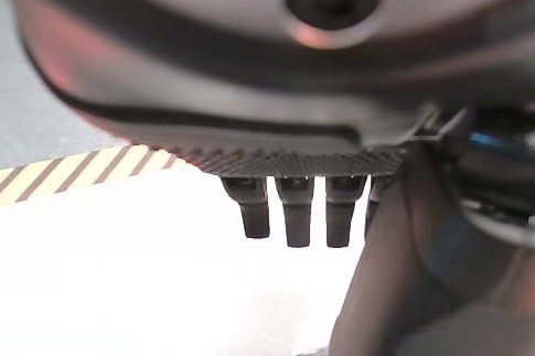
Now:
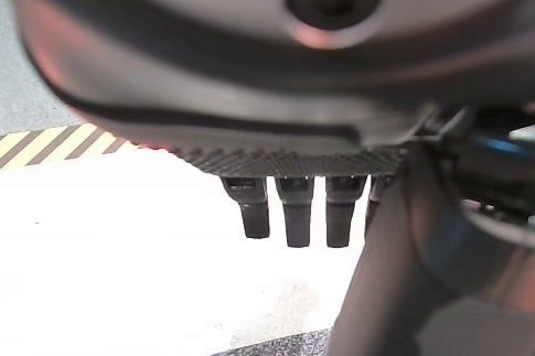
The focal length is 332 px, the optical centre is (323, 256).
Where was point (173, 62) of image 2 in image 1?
on the gripper
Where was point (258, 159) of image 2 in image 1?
on the gripper
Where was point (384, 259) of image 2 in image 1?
on the gripper
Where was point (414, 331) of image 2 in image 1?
on the gripper
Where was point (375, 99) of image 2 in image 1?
on the gripper
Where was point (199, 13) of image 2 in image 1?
on the gripper
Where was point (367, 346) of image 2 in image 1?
on the gripper
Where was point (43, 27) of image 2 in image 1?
on the gripper
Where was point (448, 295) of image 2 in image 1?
on the gripper
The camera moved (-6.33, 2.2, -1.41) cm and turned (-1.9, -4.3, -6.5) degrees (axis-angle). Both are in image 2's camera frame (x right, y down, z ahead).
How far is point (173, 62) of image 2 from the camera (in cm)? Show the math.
Same point in image 1: it moves with the camera, so can't triangulate
Estimated depth ≈ 4.8 cm
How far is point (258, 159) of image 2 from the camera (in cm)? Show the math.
Same point in image 1: it moves with the camera, so can't triangulate
Estimated depth ≈ 7.6 cm
